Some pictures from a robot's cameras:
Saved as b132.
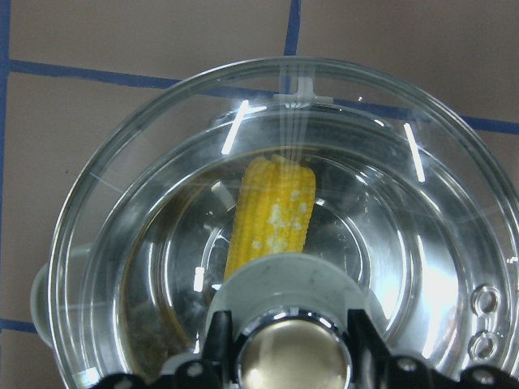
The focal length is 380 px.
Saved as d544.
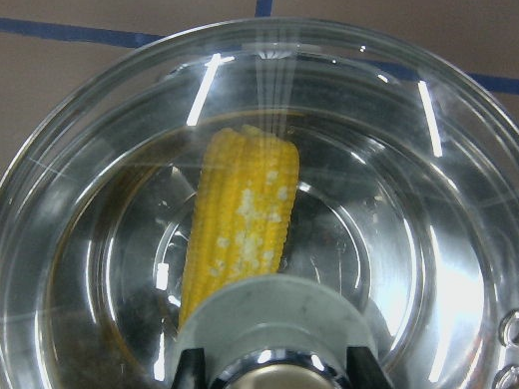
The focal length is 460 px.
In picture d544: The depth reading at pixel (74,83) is 30.8 cm.
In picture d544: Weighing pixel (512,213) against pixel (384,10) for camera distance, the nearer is pixel (512,213).
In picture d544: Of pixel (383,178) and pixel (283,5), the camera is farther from pixel (283,5).
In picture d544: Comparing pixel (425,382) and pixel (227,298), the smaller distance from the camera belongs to pixel (227,298).
